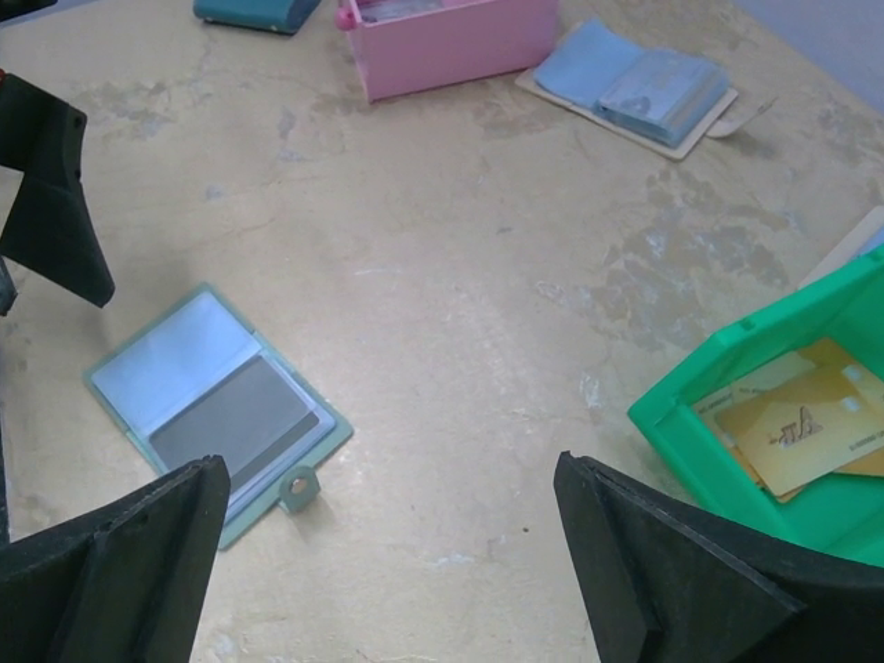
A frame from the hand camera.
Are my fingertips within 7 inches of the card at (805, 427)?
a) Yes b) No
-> b) No
